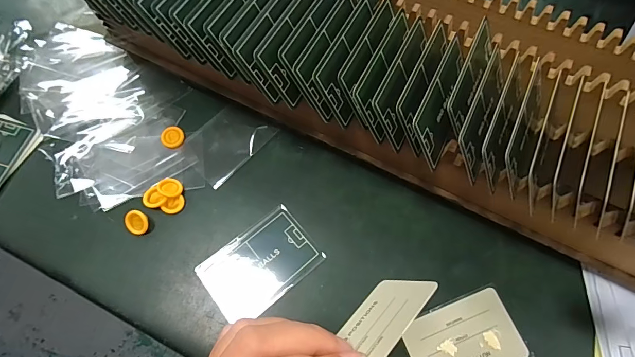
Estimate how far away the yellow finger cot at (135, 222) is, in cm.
28.9
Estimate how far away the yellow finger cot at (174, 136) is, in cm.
32.4
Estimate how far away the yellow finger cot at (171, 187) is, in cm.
30.1
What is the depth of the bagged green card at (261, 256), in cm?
28.3
